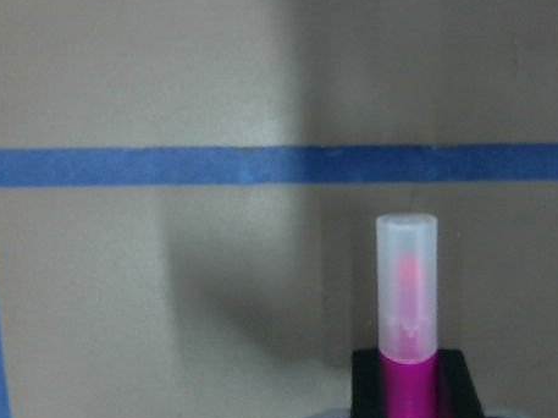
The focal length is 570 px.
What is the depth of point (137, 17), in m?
0.143
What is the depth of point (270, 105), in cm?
14.8
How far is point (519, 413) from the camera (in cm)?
15.7
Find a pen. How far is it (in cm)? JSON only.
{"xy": [404, 235], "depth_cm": 14.2}
